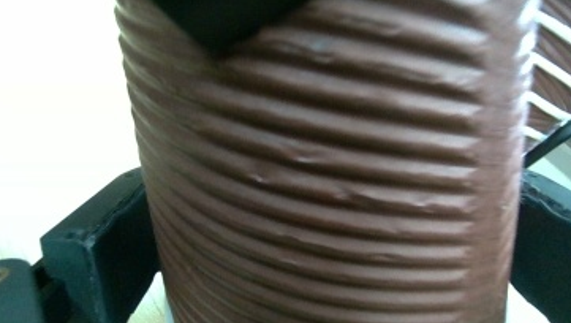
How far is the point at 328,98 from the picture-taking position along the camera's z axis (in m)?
0.041

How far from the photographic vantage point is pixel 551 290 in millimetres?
67

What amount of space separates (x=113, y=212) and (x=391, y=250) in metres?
0.051

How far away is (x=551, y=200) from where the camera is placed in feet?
0.221

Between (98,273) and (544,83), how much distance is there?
0.193 m

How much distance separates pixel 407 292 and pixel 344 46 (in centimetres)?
3.6

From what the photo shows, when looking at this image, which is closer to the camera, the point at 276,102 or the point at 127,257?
the point at 276,102

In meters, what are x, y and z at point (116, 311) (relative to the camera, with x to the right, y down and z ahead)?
(-0.032, 0.029, 0.067)

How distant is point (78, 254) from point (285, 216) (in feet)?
0.124

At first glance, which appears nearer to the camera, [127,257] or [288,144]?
[288,144]

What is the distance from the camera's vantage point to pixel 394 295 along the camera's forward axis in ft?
0.164

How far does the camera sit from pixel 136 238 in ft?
0.238

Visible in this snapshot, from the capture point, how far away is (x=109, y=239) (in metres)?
0.064

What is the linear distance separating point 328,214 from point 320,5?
0.026 m

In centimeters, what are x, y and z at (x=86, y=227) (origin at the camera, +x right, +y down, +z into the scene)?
(-3.5, 1.2, 6.2)

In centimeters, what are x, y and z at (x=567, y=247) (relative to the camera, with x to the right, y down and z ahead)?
(5.4, 1.6, 6.4)

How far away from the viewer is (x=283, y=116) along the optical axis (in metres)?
0.042

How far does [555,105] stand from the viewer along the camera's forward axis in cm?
16.3

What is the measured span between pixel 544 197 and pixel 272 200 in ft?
0.196

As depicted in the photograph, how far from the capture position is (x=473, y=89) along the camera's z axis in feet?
0.140
